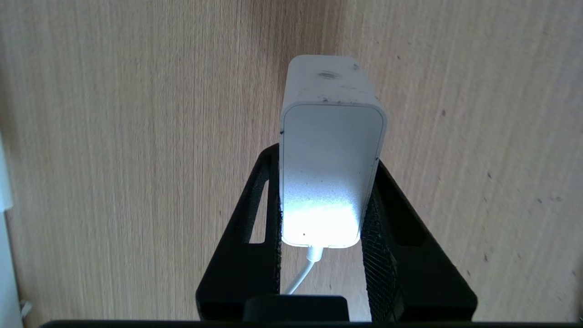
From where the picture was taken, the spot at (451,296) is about three inches away.
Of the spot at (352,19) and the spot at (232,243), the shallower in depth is the spot at (232,243).
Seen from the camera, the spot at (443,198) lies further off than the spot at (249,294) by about three inches.
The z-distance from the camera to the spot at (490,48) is five inches.
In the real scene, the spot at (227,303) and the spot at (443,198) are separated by five inches, point to point.
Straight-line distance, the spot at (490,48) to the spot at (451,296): five inches.
